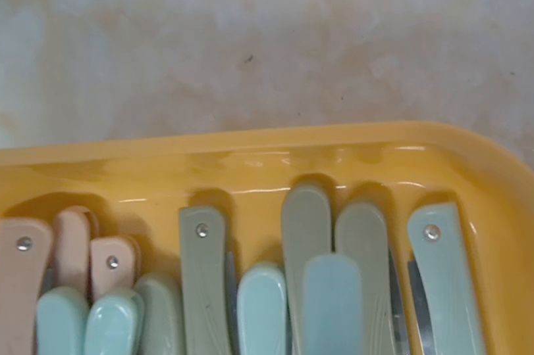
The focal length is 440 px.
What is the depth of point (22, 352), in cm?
18.4
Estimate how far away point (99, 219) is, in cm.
20.7
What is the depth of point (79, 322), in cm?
19.1
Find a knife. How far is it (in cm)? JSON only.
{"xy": [444, 302], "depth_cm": 18.0}
